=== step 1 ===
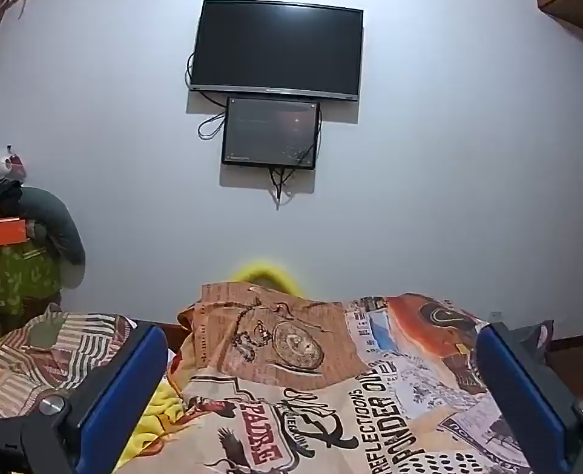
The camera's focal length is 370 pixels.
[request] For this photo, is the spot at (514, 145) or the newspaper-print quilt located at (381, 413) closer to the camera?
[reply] newspaper-print quilt located at (381, 413)
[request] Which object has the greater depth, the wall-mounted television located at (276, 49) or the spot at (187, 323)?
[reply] wall-mounted television located at (276, 49)
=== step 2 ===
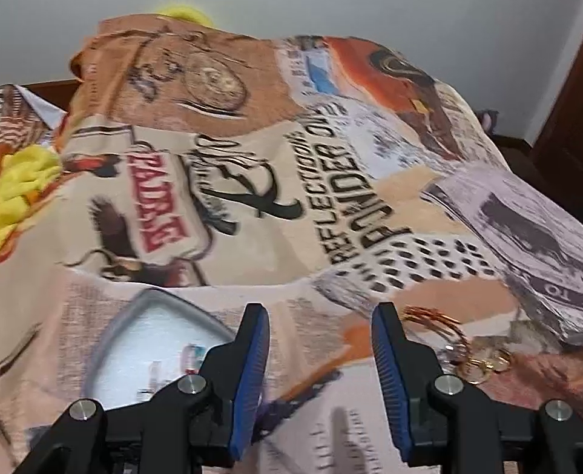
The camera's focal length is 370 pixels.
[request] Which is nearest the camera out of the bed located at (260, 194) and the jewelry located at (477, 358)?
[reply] jewelry
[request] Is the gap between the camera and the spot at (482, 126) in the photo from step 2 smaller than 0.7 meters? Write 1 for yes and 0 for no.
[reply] 0
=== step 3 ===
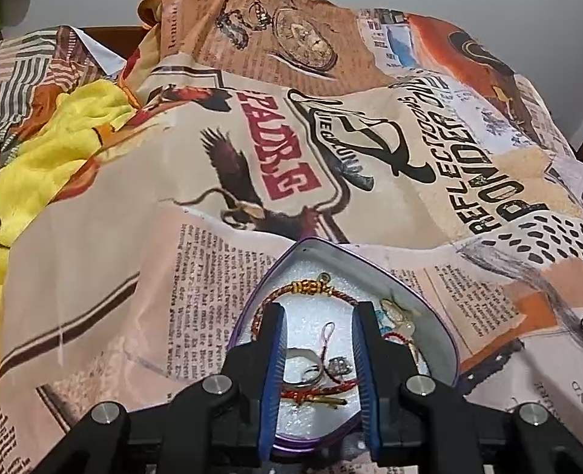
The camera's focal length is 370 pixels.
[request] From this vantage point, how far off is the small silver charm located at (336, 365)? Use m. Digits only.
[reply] 0.15
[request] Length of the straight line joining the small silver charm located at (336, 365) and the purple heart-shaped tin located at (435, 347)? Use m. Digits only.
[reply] 0.05
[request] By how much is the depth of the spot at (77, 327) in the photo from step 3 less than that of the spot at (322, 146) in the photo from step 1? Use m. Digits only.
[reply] 1.41
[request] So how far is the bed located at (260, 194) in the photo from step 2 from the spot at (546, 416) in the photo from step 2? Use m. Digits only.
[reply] 0.30
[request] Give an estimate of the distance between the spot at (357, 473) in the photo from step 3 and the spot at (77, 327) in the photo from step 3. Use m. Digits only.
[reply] 0.16
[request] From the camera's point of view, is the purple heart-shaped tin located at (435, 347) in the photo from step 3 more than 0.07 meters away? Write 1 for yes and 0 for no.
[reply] 1
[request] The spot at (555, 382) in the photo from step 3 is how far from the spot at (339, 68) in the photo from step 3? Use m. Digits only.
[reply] 0.54
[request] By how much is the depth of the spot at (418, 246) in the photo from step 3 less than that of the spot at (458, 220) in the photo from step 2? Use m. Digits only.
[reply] 0.06
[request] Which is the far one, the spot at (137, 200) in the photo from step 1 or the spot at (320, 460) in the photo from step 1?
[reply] spot at (137, 200) in the photo from step 1
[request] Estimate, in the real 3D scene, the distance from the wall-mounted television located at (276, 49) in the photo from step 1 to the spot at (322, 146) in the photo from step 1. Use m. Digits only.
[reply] 0.47
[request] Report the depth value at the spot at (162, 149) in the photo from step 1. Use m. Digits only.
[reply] 1.57
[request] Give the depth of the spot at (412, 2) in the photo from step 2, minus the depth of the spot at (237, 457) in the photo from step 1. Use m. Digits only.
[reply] 0.90
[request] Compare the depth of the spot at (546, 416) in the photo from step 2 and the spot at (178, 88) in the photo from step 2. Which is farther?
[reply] spot at (178, 88) in the photo from step 2
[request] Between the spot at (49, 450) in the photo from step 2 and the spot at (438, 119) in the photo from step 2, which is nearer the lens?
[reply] spot at (49, 450) in the photo from step 2
